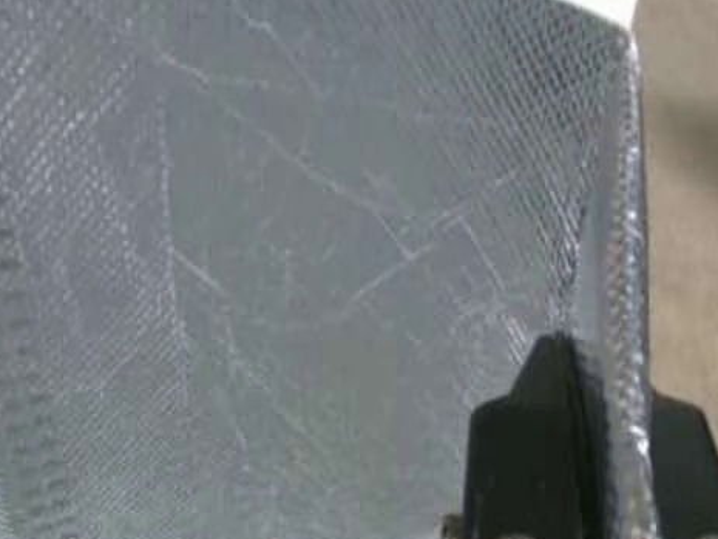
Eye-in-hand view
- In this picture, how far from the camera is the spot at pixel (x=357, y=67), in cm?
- 17.9 centimeters.
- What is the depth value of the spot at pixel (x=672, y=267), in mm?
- 576 millimeters.
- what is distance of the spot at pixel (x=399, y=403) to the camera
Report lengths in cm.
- 19.3 centimeters.
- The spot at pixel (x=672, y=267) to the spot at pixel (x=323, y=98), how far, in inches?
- 18.6 inches.
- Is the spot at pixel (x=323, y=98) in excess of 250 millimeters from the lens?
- No.
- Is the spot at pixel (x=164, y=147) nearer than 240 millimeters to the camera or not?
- Yes.
